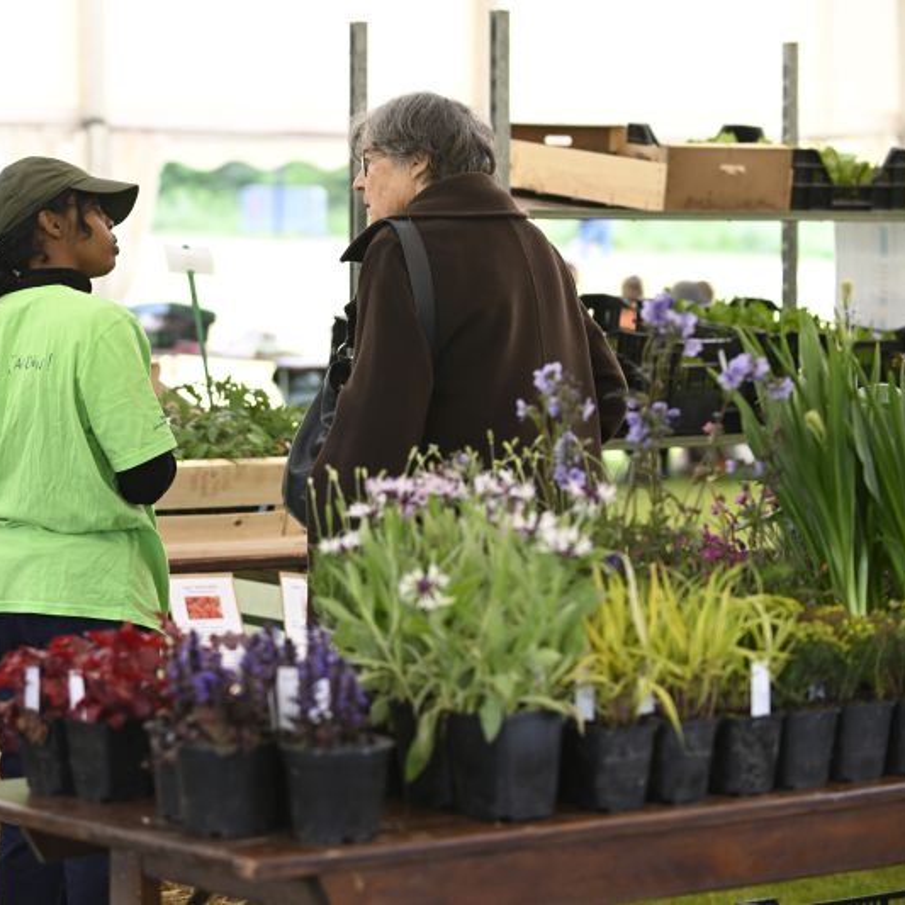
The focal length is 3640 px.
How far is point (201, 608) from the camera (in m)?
7.489
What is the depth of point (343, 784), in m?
3.398
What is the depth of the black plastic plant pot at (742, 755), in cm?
384.0
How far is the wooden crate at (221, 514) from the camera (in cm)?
802.3
